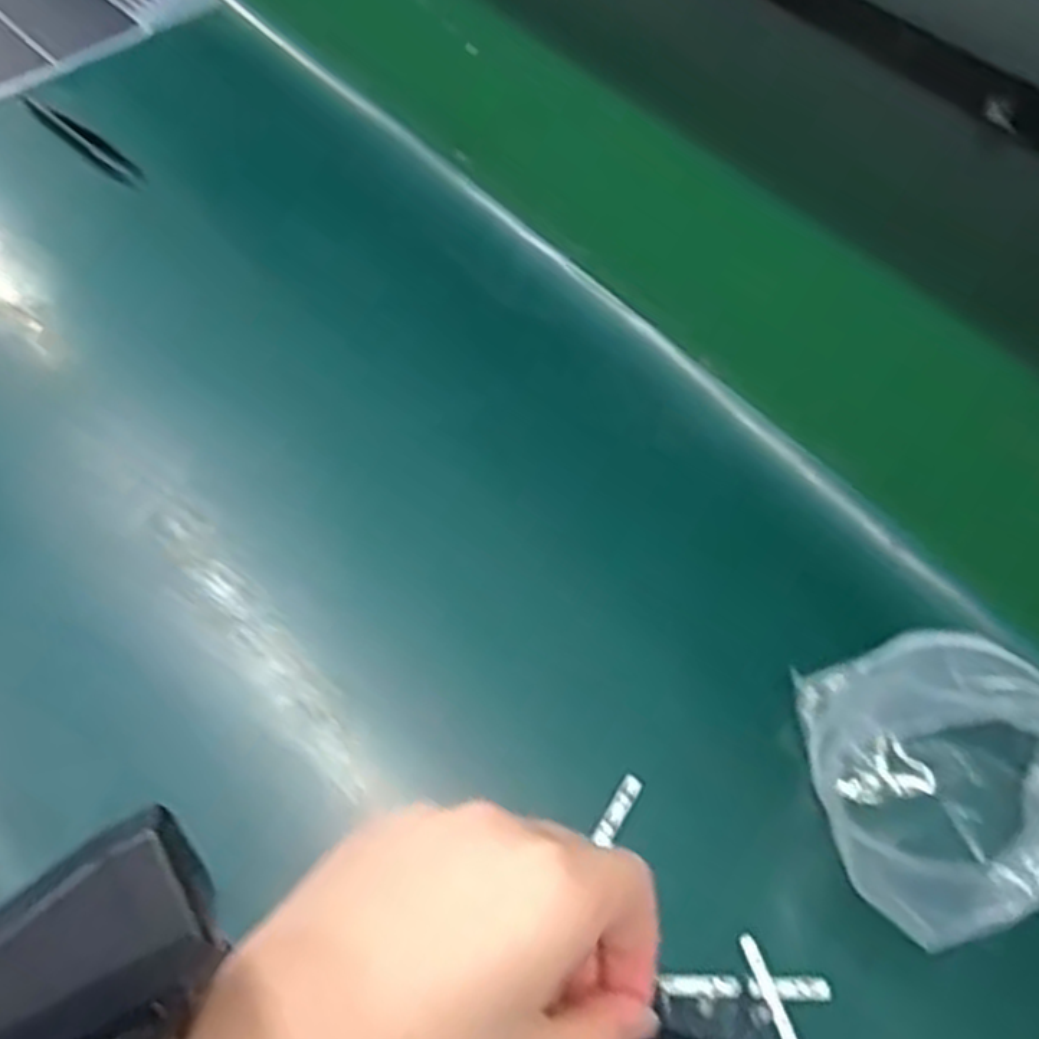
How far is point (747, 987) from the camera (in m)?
0.34
